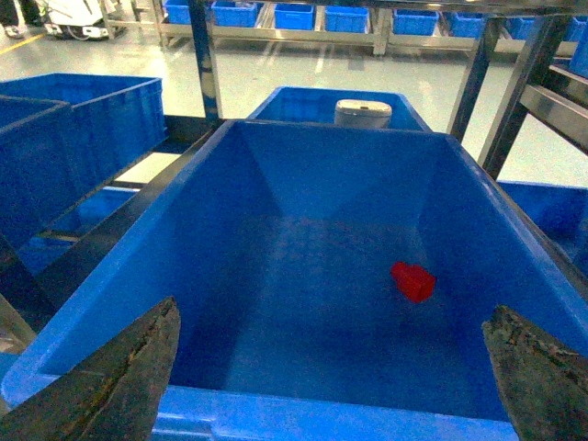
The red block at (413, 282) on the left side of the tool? Nope
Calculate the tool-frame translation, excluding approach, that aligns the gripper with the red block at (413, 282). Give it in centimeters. Right 13.6 cm, then down 23.7 cm
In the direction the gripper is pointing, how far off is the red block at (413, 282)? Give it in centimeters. 30.9 cm
